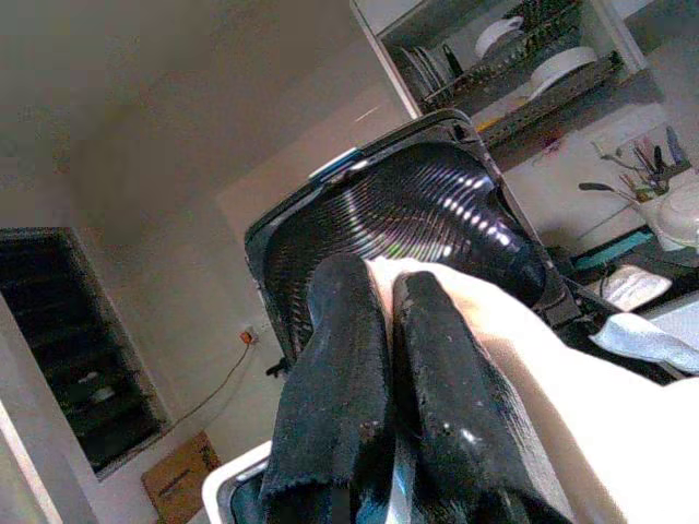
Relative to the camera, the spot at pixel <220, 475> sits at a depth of 0.167 m.
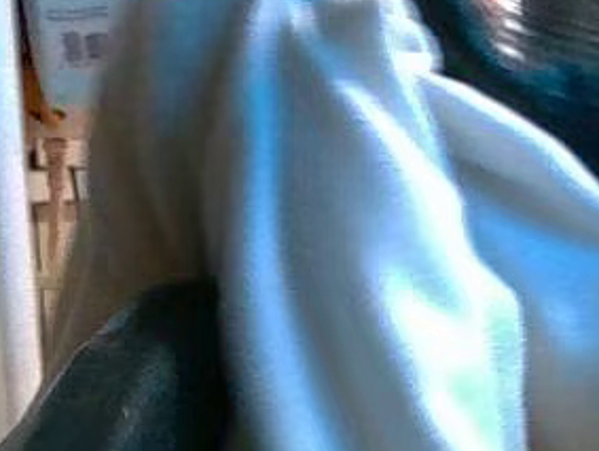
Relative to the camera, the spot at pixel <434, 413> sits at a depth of 0.072 m.
